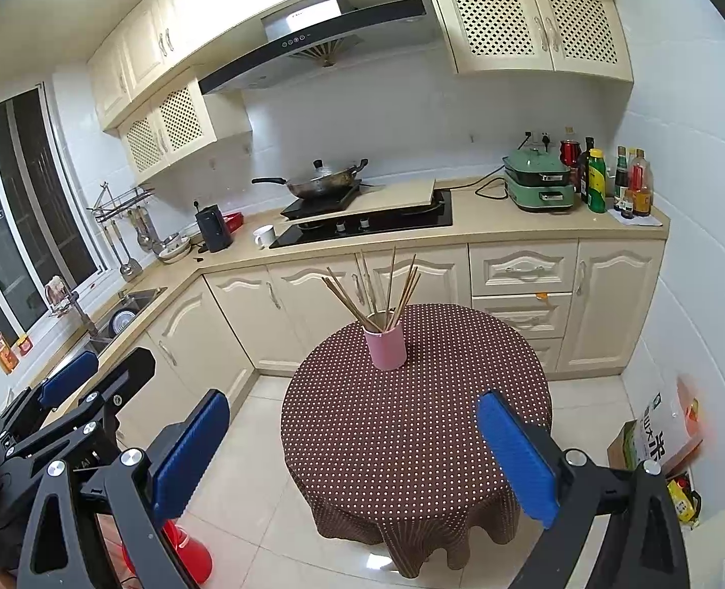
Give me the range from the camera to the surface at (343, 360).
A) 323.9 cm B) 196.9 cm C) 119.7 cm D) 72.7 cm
D)
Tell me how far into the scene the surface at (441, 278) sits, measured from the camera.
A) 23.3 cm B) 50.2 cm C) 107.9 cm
C)
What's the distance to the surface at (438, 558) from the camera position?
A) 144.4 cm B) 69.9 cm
B)
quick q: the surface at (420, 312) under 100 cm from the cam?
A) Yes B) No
A)
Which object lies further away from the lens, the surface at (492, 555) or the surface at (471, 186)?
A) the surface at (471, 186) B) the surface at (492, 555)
A)
